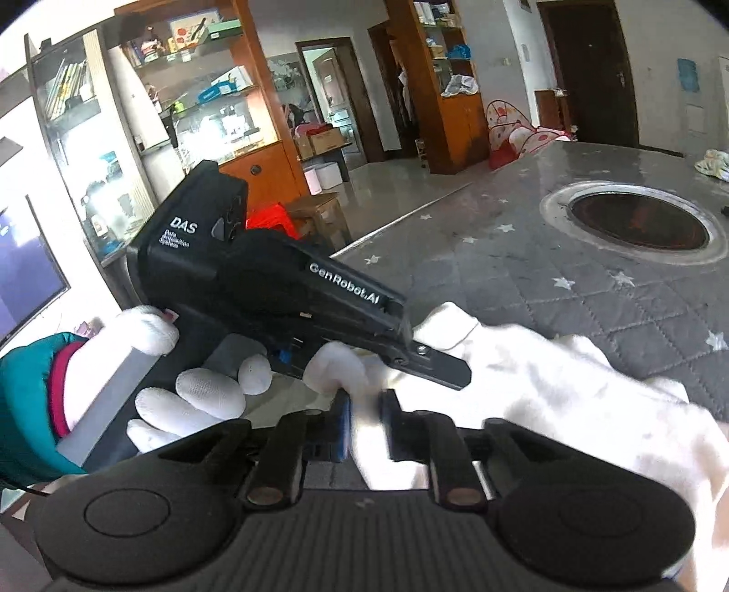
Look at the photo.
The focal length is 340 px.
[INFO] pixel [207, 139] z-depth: 71.0 in
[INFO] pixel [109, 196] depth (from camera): 46.8 in
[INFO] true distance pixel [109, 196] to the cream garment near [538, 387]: 69.0 in
